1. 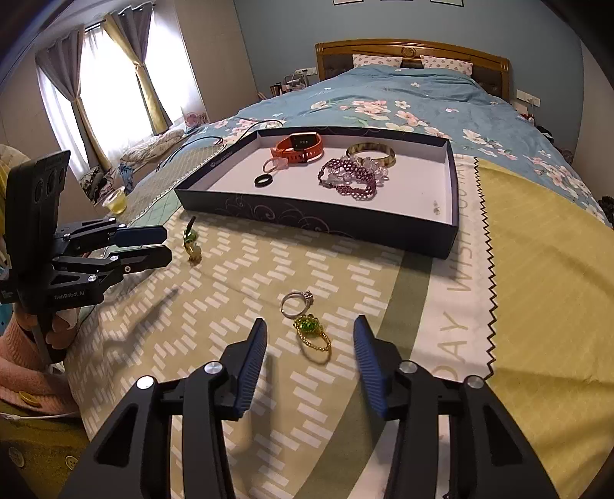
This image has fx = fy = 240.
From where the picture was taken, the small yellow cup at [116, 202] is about 320 millimetres away.
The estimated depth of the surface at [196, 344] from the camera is 142 millimetres.
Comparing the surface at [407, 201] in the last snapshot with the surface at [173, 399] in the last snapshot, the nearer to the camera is the surface at [173, 399] in the last snapshot.
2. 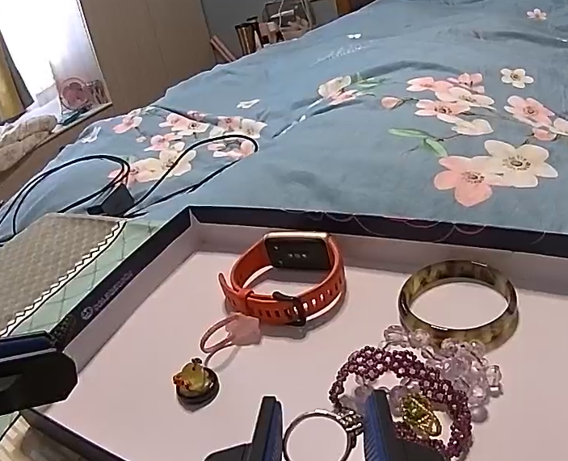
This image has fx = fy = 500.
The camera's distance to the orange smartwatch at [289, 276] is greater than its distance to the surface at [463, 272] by 40 millimetres.
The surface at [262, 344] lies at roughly 256 millimetres from the camera.
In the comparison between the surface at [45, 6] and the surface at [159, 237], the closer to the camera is the surface at [159, 237].
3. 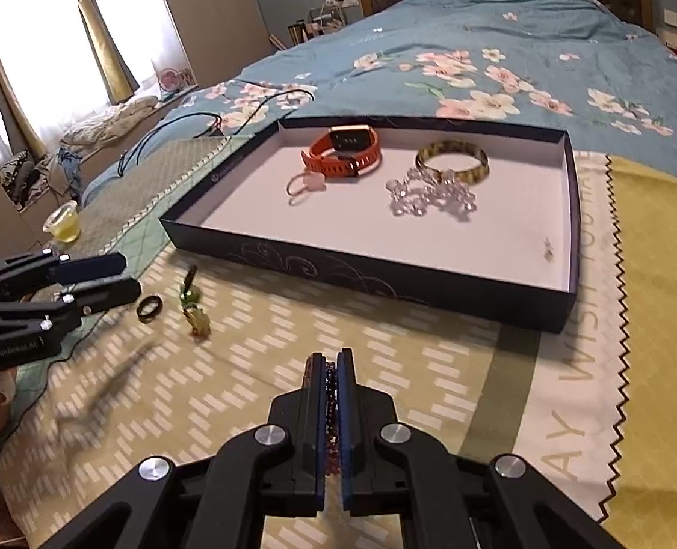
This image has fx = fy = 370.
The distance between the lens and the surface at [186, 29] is 1941 millimetres.
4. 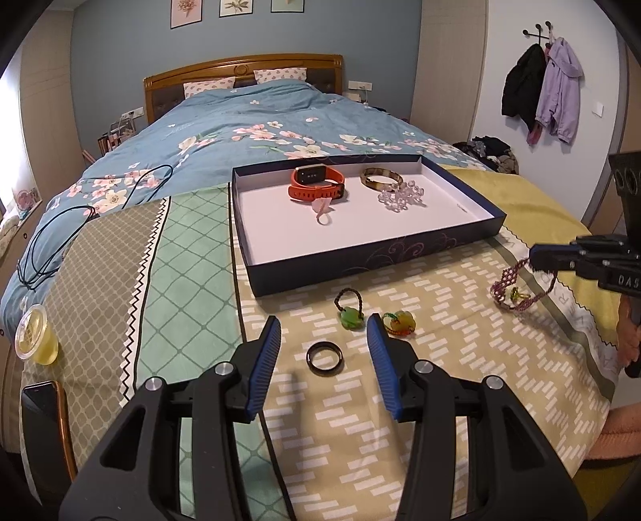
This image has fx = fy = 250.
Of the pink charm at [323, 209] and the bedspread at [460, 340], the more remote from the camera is the pink charm.
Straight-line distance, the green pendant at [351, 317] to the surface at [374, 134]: 946 millimetres.
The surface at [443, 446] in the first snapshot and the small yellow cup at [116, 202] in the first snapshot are 532 millimetres apart.
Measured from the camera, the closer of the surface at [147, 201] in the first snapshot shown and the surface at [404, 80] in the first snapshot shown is the surface at [147, 201] in the first snapshot shown.
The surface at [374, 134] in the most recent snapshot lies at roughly 910 millimetres from the camera.
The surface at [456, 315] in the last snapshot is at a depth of 172 millimetres.
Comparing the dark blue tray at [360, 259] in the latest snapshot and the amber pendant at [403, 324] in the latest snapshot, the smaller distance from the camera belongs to the amber pendant.
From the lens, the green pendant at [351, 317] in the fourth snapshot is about 162 millimetres away.
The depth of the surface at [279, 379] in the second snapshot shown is 232 millimetres.
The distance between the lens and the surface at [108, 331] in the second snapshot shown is 292 millimetres.
